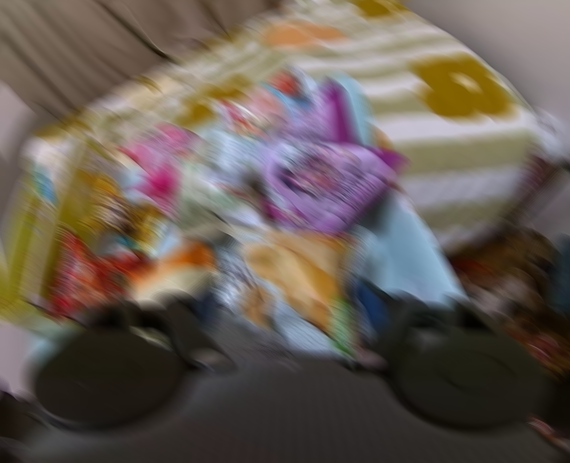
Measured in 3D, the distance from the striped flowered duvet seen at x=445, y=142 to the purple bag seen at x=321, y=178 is 0.404 m.
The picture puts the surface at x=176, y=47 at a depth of 1.007 m.
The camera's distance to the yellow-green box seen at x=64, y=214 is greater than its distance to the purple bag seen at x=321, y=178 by 0.072 m.
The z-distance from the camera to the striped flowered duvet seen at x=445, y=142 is 0.445 m.
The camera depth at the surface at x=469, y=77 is 0.473 m.
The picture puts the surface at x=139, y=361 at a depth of 0.049 m.
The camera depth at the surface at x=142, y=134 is 0.848 m.
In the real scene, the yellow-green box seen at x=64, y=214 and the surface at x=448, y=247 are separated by 0.738 m, point to point.
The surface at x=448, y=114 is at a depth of 0.456 m.
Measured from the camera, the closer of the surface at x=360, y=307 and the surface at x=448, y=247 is the surface at x=360, y=307.
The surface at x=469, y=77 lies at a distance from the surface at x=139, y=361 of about 0.756 m.
